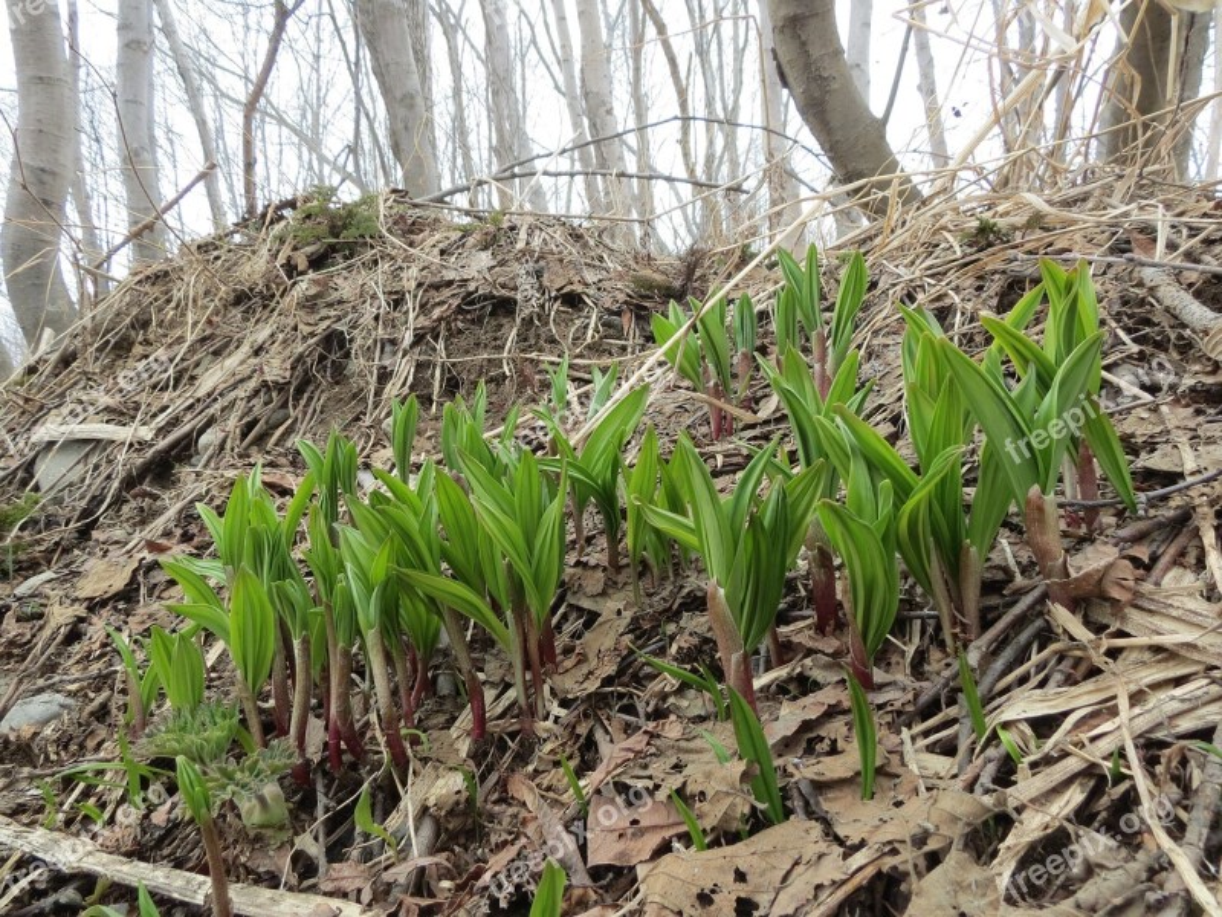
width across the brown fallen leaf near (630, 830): 2.4 inches
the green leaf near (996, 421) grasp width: 1.1 inches
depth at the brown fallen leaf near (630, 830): 24.3 inches
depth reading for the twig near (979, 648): 25.2 inches
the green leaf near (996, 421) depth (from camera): 25.3 inches
